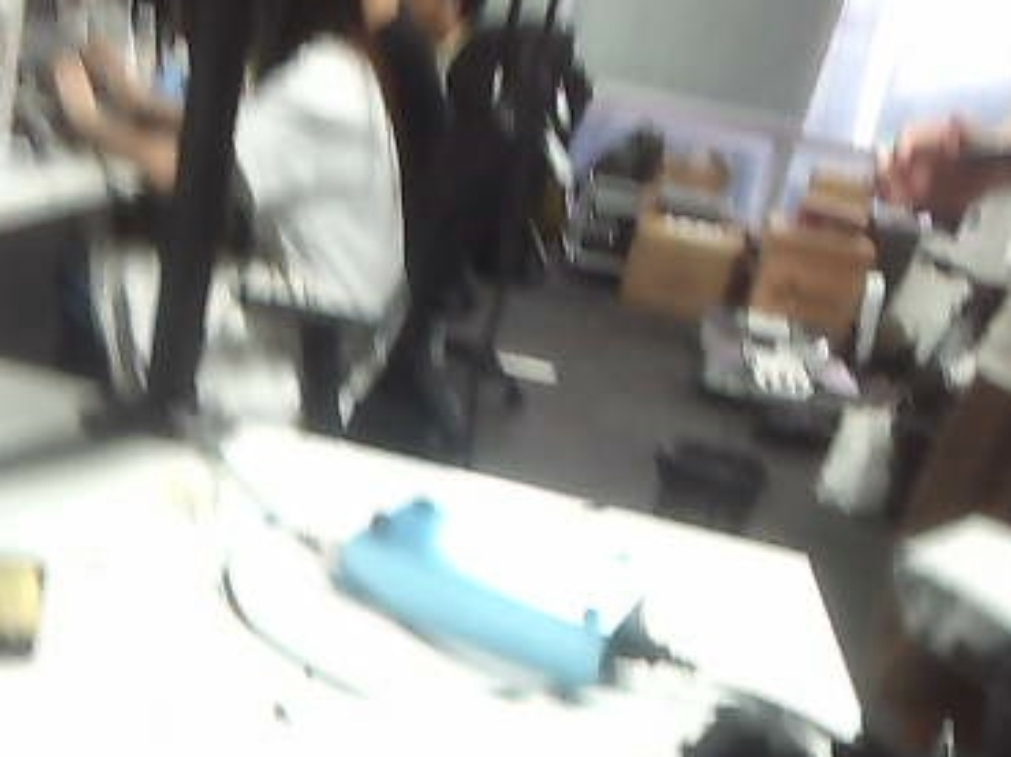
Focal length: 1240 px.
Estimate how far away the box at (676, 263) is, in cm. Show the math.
Physical size ≈ 38.1 cm
Opposite edges: (628, 251), (734, 278)
Apparent size = √((734 - 628)² + (278 - 251)²) = 109 px
Depth = focal length × physical size / apparent size = 1240 × 38.1 / 109 = 433.4 cm
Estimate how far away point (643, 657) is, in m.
0.601
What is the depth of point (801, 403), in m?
3.642
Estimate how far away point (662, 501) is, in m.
2.892
